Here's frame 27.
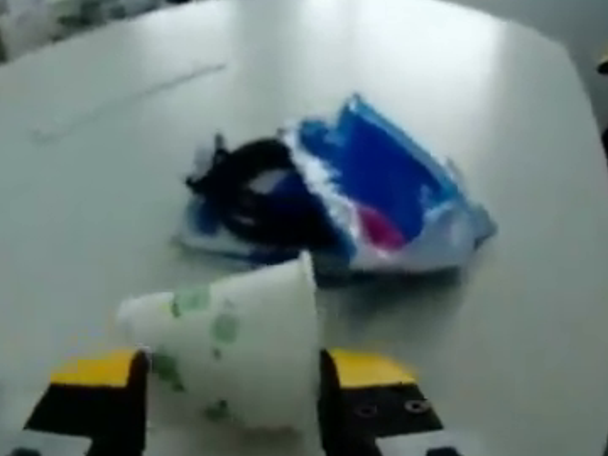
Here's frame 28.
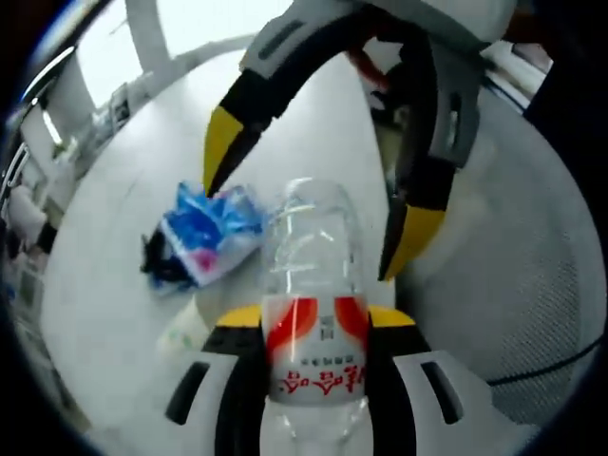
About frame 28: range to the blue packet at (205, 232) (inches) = 8.3
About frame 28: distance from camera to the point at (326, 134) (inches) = 14.7
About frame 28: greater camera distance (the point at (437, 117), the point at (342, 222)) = point at (342, 222)
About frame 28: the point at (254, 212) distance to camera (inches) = 10.1
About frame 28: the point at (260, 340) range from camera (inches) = 2.9
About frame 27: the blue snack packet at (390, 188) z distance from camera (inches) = 8.1
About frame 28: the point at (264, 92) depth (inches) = 2.9
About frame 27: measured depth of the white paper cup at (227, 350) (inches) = 4.4
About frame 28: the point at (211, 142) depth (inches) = 3.5
